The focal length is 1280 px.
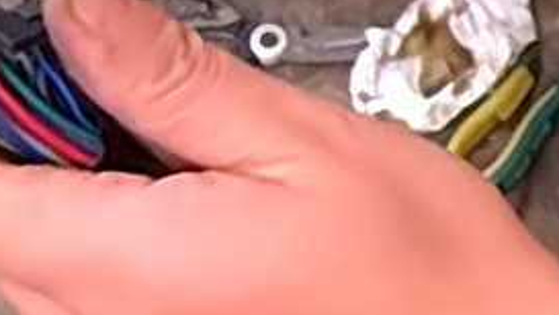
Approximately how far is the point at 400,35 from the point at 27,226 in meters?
0.624

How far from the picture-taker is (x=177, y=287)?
0.216m

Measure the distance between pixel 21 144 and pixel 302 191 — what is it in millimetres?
52

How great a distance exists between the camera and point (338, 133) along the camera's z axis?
0.763ft

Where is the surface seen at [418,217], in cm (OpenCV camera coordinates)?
(2.5, 1.1, 23.5)

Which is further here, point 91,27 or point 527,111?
point 527,111

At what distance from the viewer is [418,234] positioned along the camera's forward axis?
9.23 inches

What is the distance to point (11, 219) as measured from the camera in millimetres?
221

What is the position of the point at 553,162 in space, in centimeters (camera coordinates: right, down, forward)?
(17.5, 0.3, 82.5)

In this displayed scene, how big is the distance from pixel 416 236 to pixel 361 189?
1.4 centimetres

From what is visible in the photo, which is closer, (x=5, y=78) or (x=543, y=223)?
(x=5, y=78)

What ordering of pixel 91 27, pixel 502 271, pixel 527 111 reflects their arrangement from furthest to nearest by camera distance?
pixel 527 111, pixel 502 271, pixel 91 27

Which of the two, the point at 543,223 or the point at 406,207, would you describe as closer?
the point at 406,207

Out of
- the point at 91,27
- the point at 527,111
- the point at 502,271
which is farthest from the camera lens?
the point at 527,111

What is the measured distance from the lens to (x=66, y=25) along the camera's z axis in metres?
0.214

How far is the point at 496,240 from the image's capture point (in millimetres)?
241

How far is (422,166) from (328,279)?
3.2 cm

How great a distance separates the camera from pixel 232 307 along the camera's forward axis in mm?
217

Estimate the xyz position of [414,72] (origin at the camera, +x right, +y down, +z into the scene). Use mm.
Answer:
(88, -55, 833)

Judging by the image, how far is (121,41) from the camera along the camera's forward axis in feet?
0.710

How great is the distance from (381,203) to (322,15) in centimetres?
61.9

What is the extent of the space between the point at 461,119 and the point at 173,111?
0.606 metres

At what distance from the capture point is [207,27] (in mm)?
834
